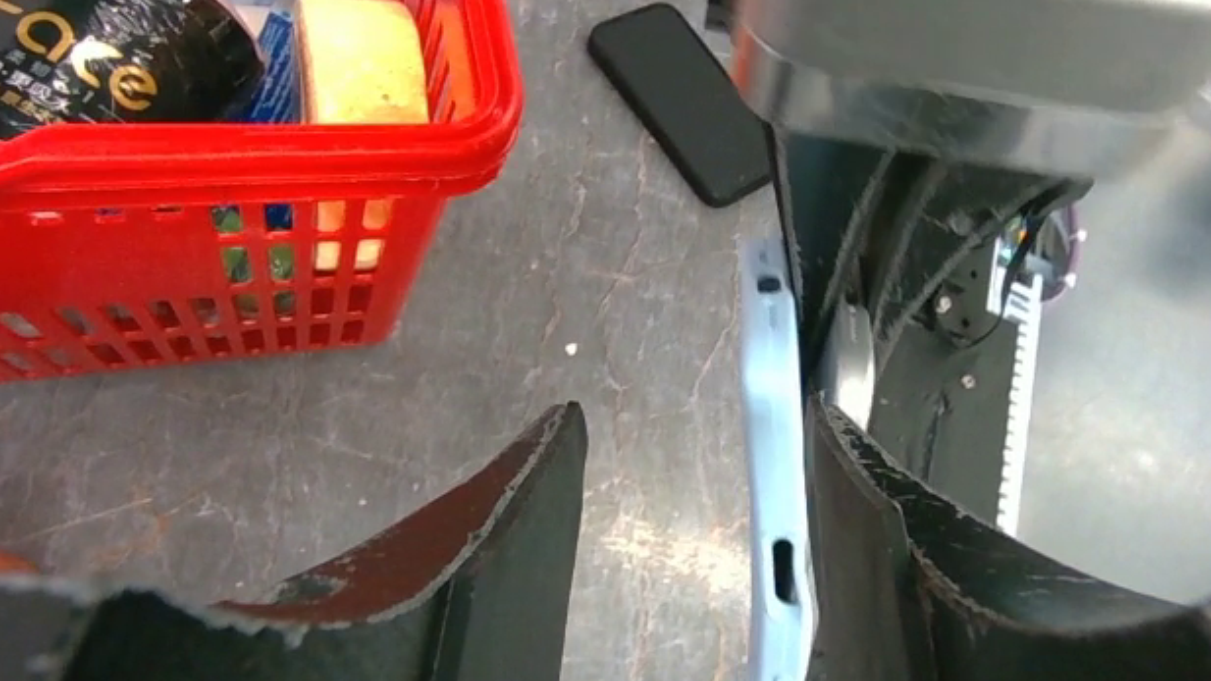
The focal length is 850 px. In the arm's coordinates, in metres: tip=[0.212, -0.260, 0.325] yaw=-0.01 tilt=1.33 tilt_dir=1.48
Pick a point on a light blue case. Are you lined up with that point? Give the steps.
Light blue case: at (786, 605)
Where the gripper would land if it went straight down: (694, 418)
Offset right in the image ≈ 0.036 m
Offset up in the image ≈ -0.026 m
Image right, in the arm's axes = (cos(yaw), sin(yaw)) = (cos(-0.01), sin(-0.01)) = (1.000, -0.010)
Image up, in the arm's axes = (-sin(yaw), cos(yaw)) = (0.010, 1.000)
Move = offset right · image right + offset up · image up = 0.036 · (1.000, -0.010) + (-0.026) · (0.010, 1.000) = (0.036, -0.026) m
Target = tip + move = (0.212, -0.260) + (0.036, -0.026) = (0.248, -0.286) m
Distance to move = √(0.036² + (-0.026)²) = 0.044 m
Lined up (within 0.02 m)? 0.044 ≥ 0.02, so no
